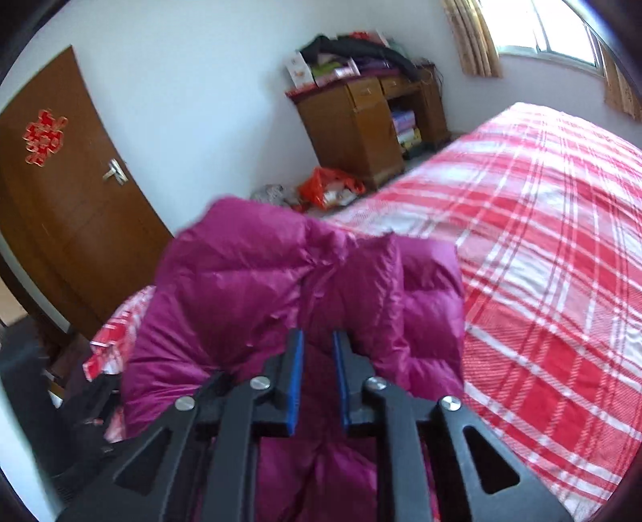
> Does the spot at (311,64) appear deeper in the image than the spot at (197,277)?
Yep.
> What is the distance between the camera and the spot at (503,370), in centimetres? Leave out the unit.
13.1
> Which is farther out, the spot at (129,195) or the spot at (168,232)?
spot at (168,232)
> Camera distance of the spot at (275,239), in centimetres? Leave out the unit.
16.2
